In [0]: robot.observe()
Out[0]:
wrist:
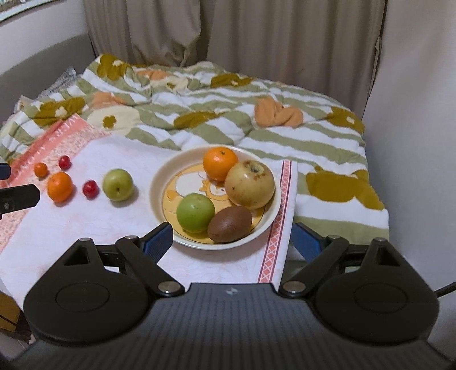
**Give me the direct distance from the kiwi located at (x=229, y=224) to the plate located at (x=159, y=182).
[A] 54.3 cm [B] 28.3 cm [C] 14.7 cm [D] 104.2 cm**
[C]

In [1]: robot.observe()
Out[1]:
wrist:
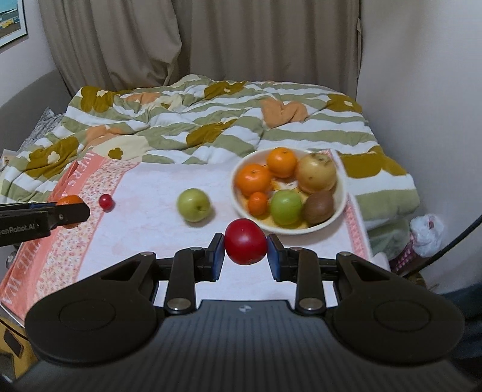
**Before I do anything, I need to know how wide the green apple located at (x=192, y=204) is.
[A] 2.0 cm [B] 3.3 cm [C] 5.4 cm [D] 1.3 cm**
[C]

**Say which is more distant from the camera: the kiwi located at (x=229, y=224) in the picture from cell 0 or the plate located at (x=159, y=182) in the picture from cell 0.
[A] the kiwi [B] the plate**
[B]

